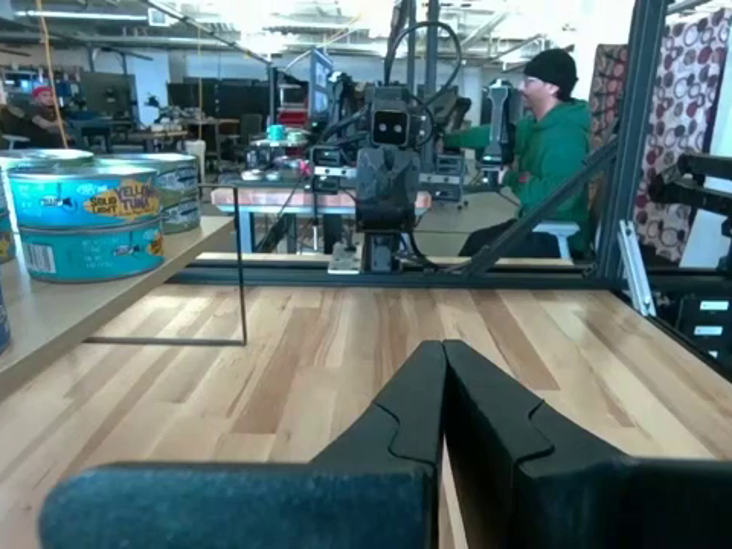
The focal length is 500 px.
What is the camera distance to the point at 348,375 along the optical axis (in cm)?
50.5

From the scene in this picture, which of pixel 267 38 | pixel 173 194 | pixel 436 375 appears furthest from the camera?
pixel 267 38

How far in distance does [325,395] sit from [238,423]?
0.271ft

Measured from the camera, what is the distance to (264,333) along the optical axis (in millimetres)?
606

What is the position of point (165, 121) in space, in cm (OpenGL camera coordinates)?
(-162.1, 124.6, -413.4)

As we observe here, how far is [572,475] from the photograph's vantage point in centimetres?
4.4

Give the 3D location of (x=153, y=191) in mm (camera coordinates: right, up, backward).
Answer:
(-145, 57, -349)

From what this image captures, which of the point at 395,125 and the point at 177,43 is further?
the point at 177,43

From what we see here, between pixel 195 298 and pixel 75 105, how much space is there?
4228 mm

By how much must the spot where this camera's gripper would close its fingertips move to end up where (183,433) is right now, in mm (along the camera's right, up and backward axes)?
(-167, -111, -308)

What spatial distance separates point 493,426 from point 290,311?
24.29 inches

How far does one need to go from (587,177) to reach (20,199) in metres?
0.670

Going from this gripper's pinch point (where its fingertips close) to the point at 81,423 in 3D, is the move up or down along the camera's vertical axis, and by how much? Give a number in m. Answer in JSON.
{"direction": "down", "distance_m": 0.106}

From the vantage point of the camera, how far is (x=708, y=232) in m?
2.350

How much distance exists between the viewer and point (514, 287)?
30.17 inches

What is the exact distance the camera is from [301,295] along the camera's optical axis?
2.399 feet

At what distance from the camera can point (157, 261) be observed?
362 millimetres

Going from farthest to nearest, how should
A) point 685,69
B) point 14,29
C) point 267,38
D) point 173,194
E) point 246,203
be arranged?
point 14,29
point 267,38
point 685,69
point 246,203
point 173,194

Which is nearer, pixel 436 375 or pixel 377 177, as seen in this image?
pixel 436 375

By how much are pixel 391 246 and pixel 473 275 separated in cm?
13.7

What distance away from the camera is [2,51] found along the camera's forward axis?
14.226ft

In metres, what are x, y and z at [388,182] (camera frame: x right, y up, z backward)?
(0.026, 0.105, -0.562)

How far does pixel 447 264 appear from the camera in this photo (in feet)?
2.710

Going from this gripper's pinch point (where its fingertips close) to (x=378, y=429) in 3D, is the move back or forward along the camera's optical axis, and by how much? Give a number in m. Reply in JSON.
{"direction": "back", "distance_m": 0.042}

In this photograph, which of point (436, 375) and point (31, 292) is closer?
point (436, 375)

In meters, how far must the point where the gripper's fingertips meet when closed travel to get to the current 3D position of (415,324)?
0.525

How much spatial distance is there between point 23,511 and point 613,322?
63.5 cm
